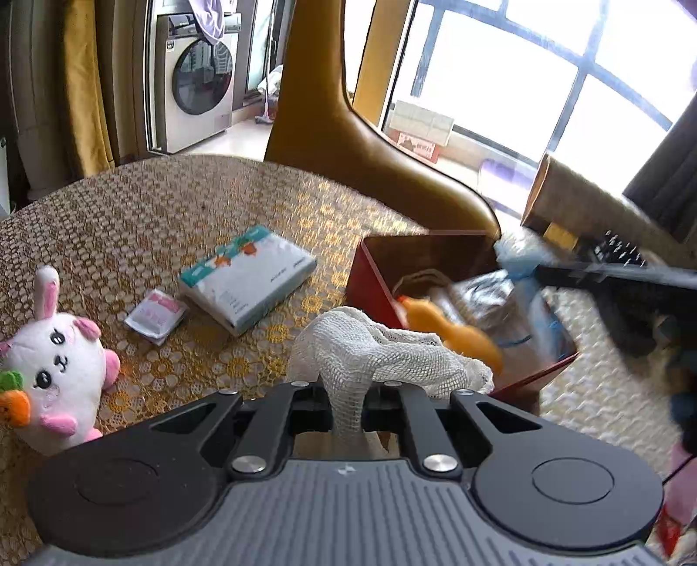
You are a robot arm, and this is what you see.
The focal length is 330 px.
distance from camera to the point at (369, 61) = 76.2cm.
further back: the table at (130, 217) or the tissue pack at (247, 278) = The table.
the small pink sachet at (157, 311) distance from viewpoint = 26.6cm.
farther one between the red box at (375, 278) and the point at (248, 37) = The point at (248, 37).
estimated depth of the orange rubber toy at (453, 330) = 25.8cm.
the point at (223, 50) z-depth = 142.4cm.
